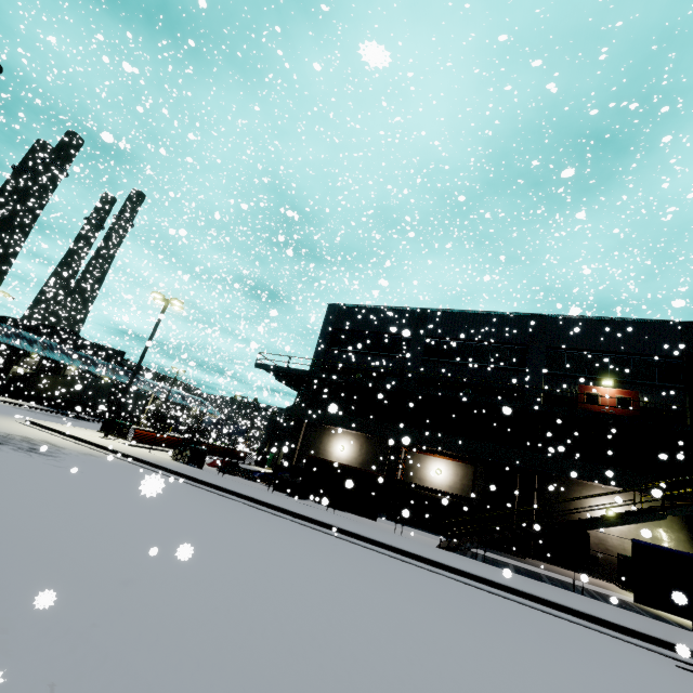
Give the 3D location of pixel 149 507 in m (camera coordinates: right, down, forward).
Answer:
(-5.41, 4.42, 9.53)

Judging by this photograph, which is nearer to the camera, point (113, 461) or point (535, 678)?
point (535, 678)

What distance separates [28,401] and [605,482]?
58.7 m

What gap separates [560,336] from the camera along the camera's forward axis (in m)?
23.1

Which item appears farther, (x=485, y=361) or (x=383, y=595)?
(x=485, y=361)

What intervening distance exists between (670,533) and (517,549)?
7.40m

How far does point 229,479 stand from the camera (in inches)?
704

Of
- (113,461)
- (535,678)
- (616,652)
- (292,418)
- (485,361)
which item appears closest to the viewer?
(535,678)

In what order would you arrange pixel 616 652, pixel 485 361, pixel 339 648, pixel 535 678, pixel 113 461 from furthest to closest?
pixel 485 361 > pixel 113 461 > pixel 616 652 > pixel 535 678 > pixel 339 648

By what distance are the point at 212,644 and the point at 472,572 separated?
909cm

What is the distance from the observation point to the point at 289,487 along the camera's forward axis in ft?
61.7

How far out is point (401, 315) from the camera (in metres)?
27.9

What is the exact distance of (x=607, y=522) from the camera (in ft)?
41.5

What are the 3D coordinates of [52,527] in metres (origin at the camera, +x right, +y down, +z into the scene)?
(-5.39, 3.33, 6.36)

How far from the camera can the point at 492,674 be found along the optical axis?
17.0 feet

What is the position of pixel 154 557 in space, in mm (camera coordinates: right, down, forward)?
(-3456, 3787, 6230)

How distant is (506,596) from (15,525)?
11.6 metres

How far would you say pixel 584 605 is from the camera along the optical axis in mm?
10148

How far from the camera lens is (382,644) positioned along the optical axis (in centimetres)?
521

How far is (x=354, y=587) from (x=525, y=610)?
517 centimetres

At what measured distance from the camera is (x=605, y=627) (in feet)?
29.9

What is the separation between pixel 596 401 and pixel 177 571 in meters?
23.4

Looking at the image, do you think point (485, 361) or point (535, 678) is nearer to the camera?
point (535, 678)
